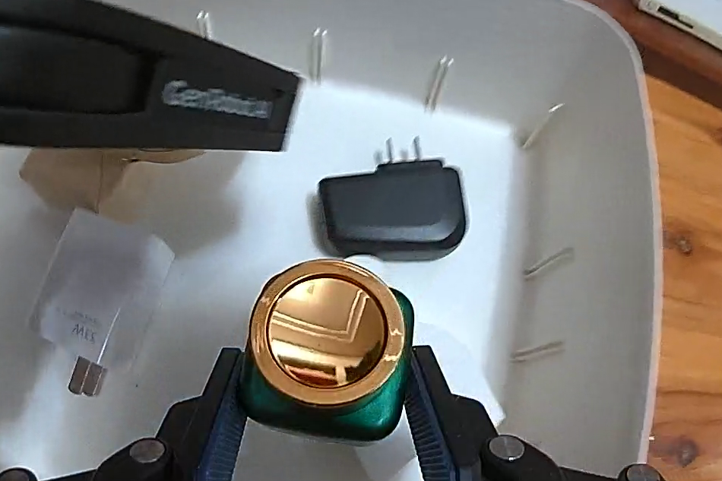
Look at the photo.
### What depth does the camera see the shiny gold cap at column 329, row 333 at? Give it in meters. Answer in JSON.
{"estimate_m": 0.092}

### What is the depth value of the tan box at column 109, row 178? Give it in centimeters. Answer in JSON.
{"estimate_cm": 18.1}

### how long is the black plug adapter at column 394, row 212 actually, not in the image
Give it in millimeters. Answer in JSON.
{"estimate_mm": 57}

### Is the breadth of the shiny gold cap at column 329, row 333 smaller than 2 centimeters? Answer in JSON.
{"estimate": false}

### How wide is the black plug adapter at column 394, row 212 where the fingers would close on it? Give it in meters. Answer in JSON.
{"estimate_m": 0.040}

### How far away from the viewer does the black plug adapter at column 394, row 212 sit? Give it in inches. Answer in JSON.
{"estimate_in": 7.1}

